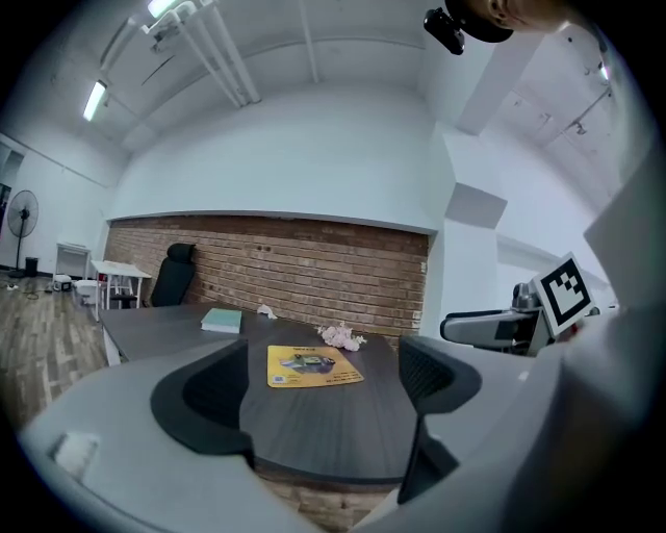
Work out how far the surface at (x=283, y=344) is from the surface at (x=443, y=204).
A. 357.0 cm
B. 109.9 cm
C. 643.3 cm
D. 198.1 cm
B
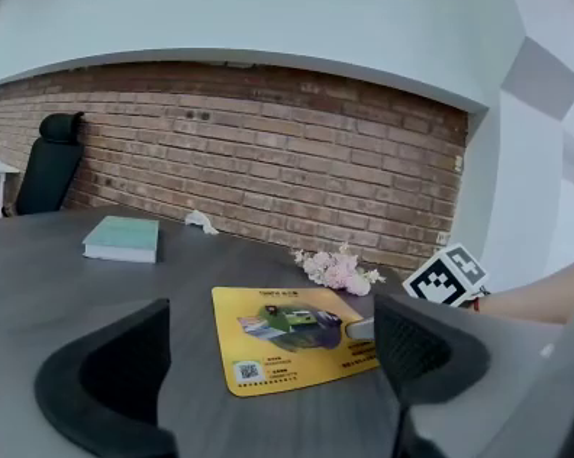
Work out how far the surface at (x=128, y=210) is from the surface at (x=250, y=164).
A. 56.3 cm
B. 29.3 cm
A
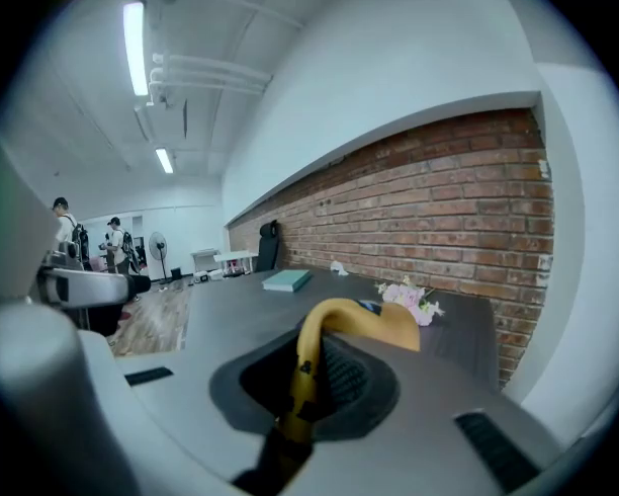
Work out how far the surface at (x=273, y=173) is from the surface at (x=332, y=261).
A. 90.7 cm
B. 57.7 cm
A
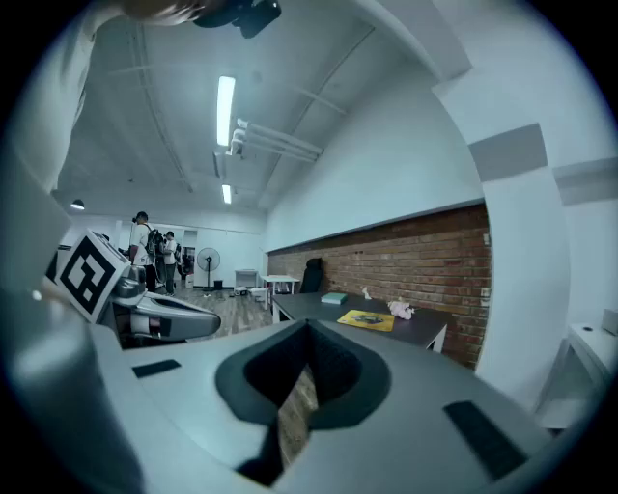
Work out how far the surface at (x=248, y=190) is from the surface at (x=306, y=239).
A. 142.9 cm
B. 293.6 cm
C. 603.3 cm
B
